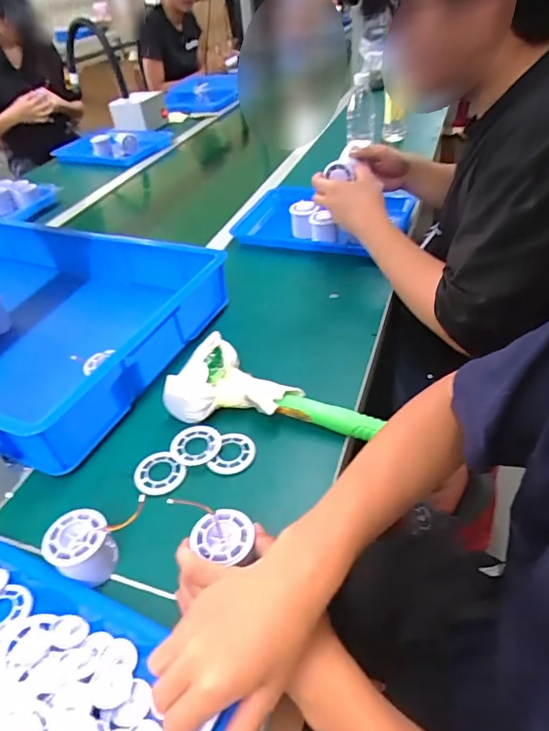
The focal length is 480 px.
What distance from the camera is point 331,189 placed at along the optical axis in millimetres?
815

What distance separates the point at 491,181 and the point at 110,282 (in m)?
0.668

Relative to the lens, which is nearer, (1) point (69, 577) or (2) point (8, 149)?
(1) point (69, 577)

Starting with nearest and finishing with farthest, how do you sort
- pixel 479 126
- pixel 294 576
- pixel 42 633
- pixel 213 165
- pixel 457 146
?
pixel 294 576 < pixel 42 633 < pixel 479 126 < pixel 457 146 < pixel 213 165

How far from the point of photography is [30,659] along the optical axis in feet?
1.308

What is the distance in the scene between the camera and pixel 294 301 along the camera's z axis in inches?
32.34

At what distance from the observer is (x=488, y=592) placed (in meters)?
0.510

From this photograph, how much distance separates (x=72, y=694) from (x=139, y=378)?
1.237ft

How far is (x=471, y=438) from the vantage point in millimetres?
392

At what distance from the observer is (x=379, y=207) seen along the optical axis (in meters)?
0.741

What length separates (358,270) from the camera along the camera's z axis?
2.886 feet

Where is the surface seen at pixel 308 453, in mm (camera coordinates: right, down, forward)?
(40, 104, 568)

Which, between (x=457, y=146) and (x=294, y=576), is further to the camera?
(x=457, y=146)

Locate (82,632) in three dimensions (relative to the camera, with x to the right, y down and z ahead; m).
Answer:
(-0.168, 0.233, 0.420)

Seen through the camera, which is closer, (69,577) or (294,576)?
(294,576)

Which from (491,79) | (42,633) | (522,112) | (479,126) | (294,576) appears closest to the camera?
(294,576)

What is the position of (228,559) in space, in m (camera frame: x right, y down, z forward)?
(-0.039, 0.167, 0.415)

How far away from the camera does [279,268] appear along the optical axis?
2.930 ft

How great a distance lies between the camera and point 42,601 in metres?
0.446

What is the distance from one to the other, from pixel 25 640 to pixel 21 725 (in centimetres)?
6.9

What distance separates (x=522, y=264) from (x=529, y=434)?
29.0 cm

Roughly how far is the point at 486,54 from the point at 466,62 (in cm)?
3.3

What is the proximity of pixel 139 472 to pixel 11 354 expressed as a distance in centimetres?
39.7
